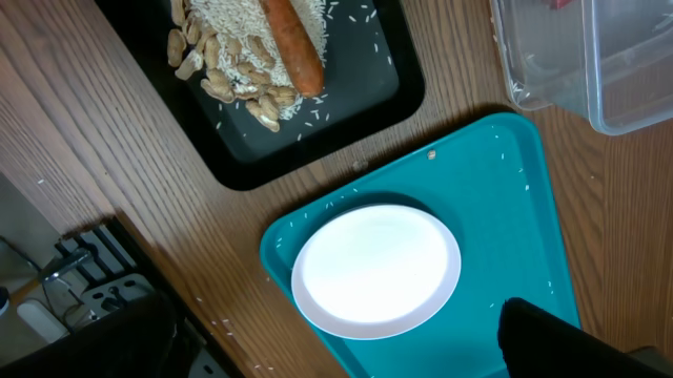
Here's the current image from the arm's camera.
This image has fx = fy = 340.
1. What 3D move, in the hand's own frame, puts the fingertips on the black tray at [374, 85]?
right: 1.3 inches / up: 0.9 inches / forward: 9.4 inches
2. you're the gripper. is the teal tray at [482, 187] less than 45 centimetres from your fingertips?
yep
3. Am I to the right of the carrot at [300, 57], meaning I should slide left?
yep
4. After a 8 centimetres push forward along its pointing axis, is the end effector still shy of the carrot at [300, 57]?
yep
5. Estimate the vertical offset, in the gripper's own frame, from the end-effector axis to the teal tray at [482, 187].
down: 3.2 inches
